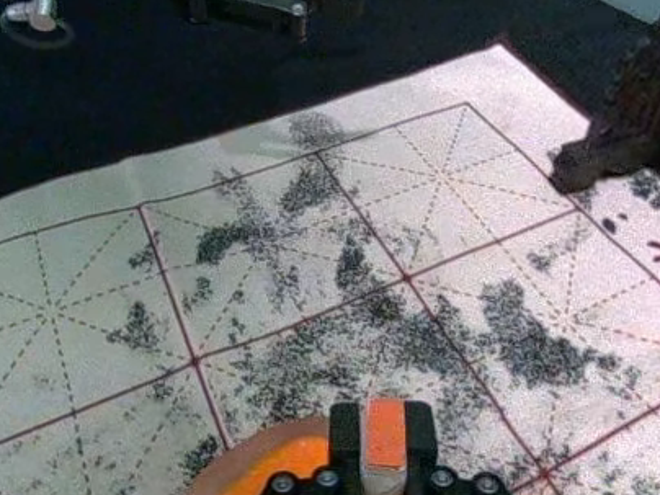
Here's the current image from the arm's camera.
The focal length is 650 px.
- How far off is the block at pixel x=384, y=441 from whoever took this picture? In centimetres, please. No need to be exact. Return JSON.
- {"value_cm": 15}
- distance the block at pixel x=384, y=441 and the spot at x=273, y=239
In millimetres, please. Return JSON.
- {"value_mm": 171}
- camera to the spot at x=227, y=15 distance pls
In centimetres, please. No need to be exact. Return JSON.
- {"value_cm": 25}
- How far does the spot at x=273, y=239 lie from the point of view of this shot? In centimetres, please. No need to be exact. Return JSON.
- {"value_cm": 31}
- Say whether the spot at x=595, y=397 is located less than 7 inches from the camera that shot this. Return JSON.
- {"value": false}
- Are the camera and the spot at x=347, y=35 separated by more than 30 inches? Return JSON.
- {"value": false}
